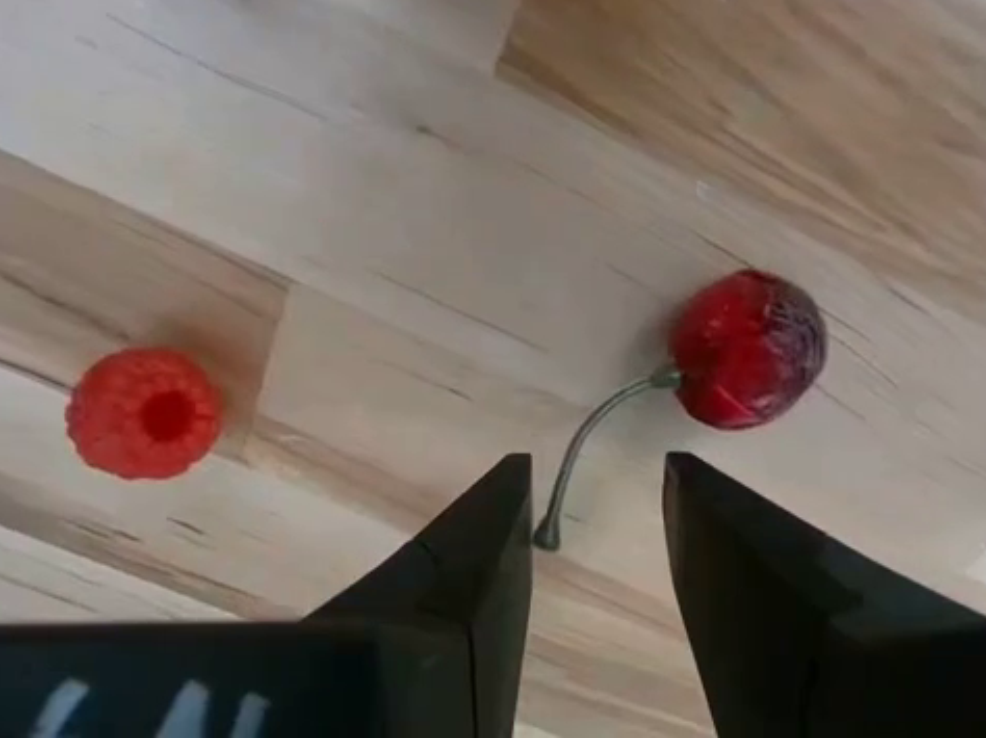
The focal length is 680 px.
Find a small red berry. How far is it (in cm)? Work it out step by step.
Position in the image: (144, 406)
Edges: (143, 350), (143, 477)
Apparent size = 477 − 350 = 127 px
Actual size ≈ 2.1 cm
Distance from the camera = focal length × actual size ÷ apparent size = 680 × 2.1 ÷ 127 = 11.2 cm
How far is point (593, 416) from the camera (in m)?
0.123
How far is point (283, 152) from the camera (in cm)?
10.5
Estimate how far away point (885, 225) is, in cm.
10.3
